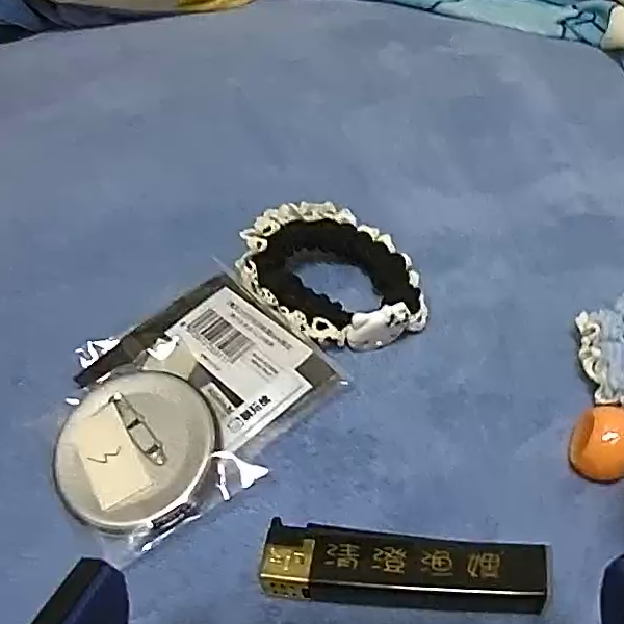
### If the black lighter and the black scrunchie were lined up directly in front of the lens without changing how far each is from it, which would stay fully visible, the black lighter or the black scrunchie?
A) the black scrunchie
B) the black lighter
B)

### To make 'the black lighter is ___ the camera than the black scrunchie' false, which would you put in the blank, closer to or farther from?
A) closer to
B) farther from
B)

### For a narrow frame that holds only half the photo, left or right, which half should go in so the part of the plastic bag located at <165, 423> is excluded?
A) right
B) left
A)

### Tapping the black lighter on its right edge sends it which way, away from the centre or toward the centre of the image?
A) away from the centre
B) toward the centre
B)

### Which way should the plastic bag located at <165, 423> slide to get closer to the centre of the photo, left or right?
A) left
B) right
B)

